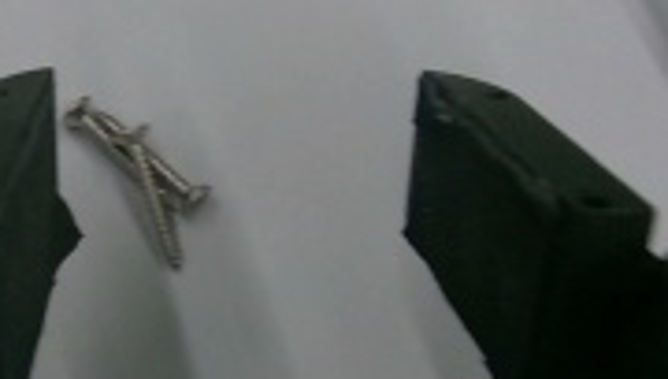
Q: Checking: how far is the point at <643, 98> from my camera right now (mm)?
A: 173
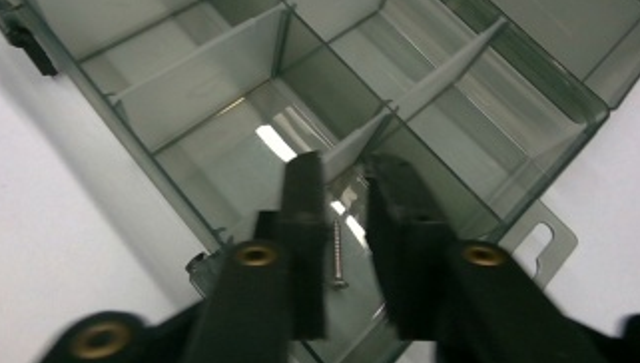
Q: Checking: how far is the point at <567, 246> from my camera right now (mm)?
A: 133
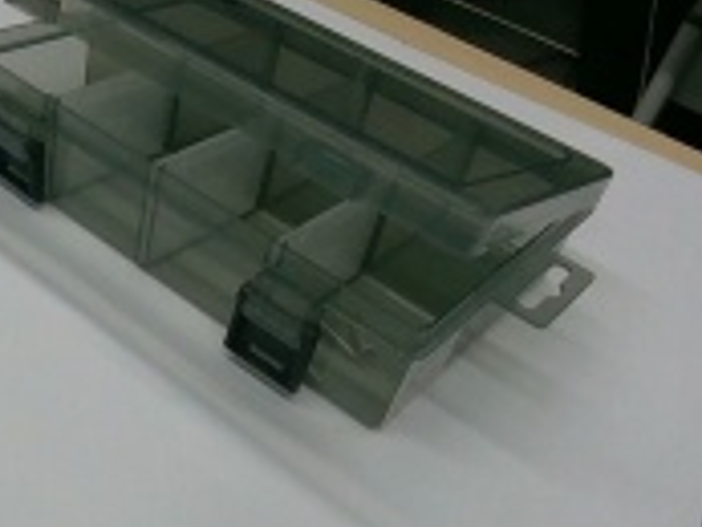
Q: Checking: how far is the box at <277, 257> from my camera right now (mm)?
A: 249
